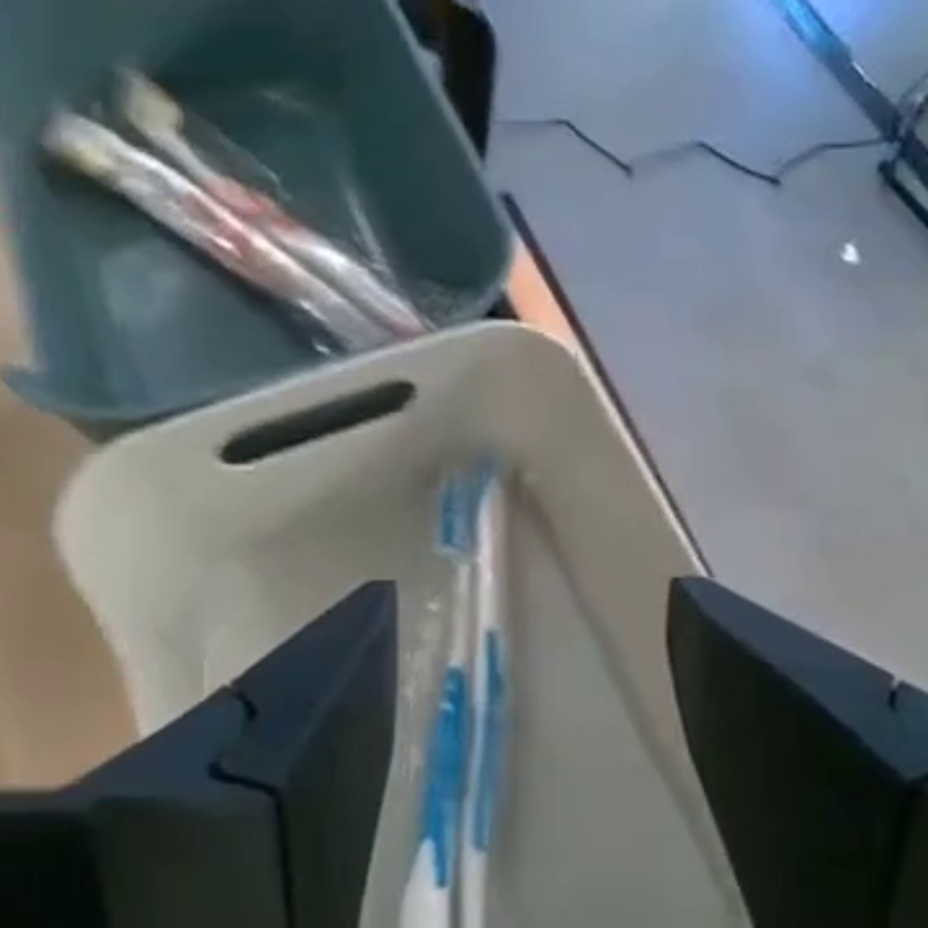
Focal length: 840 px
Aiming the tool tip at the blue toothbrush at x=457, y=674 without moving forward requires 1.4 cm left and 9.5 cm down.
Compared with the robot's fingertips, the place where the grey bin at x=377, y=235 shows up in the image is higher.
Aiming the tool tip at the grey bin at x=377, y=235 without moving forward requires 4.6 cm left and 2.5 cm up.
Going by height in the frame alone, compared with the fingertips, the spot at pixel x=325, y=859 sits lower.
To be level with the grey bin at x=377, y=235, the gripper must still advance 23.7 cm.
